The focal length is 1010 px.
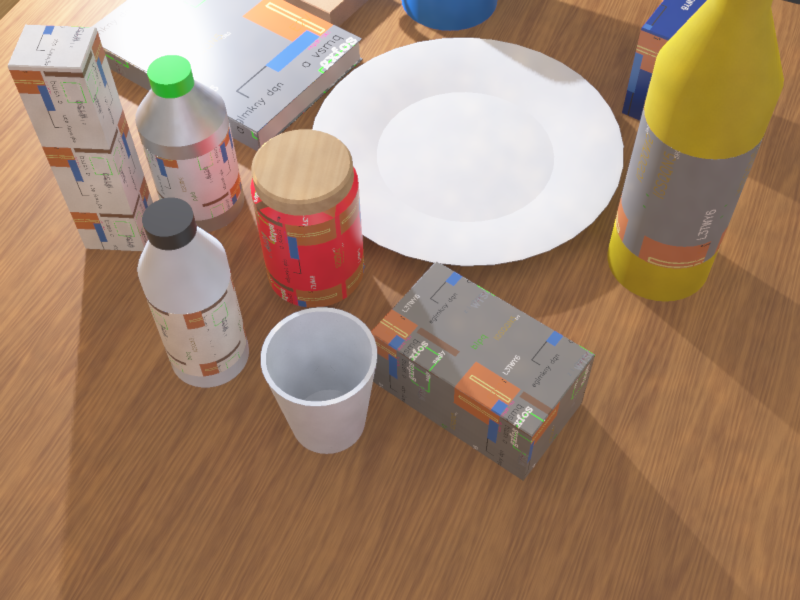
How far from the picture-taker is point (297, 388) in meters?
0.673

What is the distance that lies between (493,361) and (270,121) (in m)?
0.310

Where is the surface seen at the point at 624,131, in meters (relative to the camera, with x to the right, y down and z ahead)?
(0.187, -0.140, 0.836)

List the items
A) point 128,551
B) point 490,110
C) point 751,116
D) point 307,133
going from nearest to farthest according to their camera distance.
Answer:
1. point 751,116
2. point 128,551
3. point 307,133
4. point 490,110

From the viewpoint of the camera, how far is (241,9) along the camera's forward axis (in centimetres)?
89.6

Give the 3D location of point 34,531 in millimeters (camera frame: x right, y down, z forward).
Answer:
(-232, 147, 638)

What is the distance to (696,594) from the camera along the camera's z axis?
2.001 ft

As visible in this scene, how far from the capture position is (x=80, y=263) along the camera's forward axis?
0.762 meters

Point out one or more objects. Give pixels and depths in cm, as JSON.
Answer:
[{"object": "jar", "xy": [308, 217], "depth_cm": 65.3}, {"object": "box", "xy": [83, 132], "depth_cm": 66.5}]

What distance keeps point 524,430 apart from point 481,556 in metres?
0.087

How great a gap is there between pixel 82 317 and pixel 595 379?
0.371 m

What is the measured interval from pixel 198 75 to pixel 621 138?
1.164 feet

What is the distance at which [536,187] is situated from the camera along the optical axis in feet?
2.612

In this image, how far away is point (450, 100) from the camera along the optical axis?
0.854 metres

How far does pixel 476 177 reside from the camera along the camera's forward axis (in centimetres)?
80.3

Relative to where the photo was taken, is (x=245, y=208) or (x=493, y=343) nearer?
(x=493, y=343)

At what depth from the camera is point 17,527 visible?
2.100ft

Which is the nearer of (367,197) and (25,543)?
(25,543)
